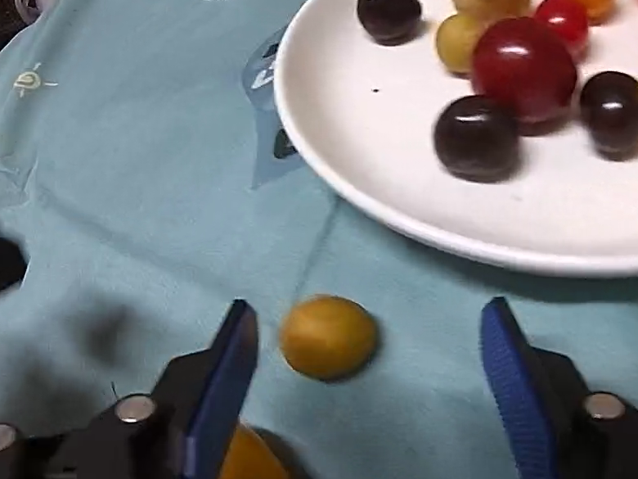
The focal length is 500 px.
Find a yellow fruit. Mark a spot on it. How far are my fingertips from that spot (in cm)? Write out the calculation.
Where the fingertips would meet: at (376, 322), depth ≈ 12.9 cm
Yellow fruit: at (328, 336), depth ≈ 14.3 cm
Forward = object depth - fingertip depth = 14.3 - 12.9 = 1.4 cm
Right of the fingertips ≈ -1.4 cm
Down from the fingertips ≈ 0.9 cm
Straight-line distance = √(forward² + right² + down²) = √(1.4² + (-1.4)² + 0.9²) = 2.2 cm
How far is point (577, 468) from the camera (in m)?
0.066
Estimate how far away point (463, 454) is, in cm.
12.5
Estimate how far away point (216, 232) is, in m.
0.200
